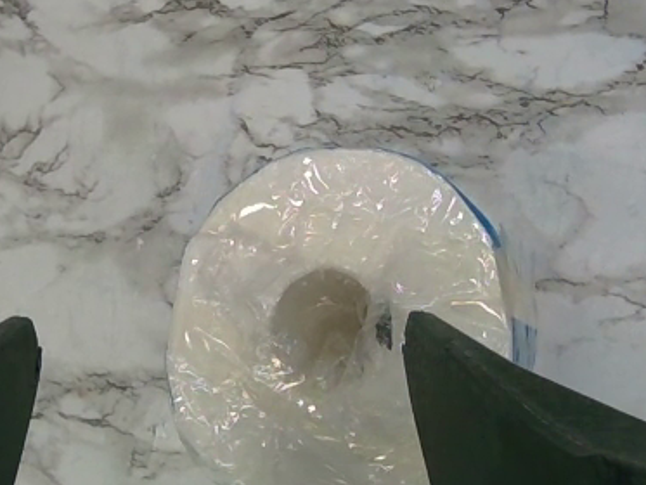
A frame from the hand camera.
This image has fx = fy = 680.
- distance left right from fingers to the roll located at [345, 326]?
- About 0.035 m right.
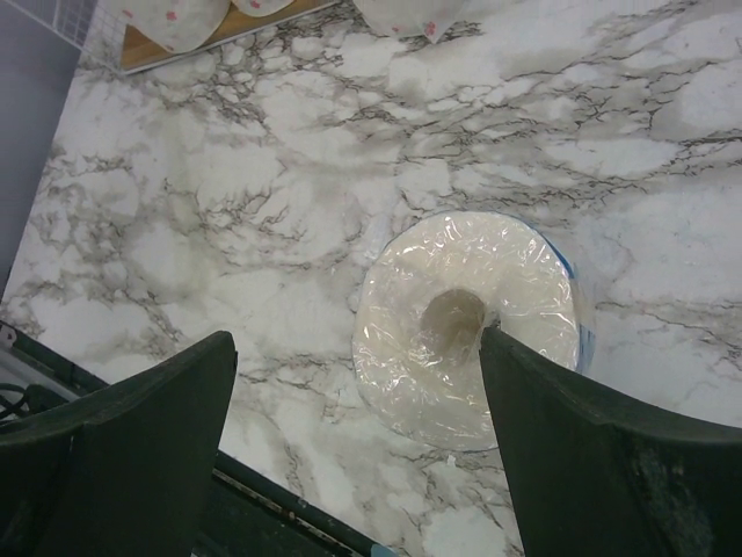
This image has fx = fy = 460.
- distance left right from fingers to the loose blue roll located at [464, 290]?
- About 0.047 m right.
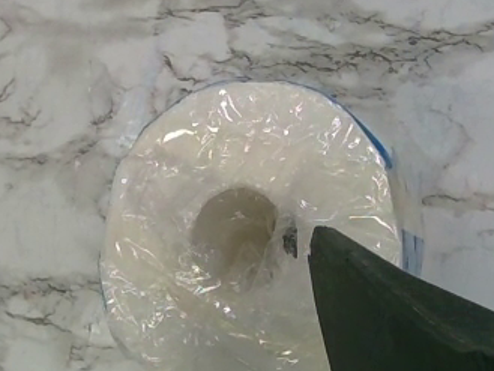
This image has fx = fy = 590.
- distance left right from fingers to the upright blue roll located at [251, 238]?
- About 0.032 m right.
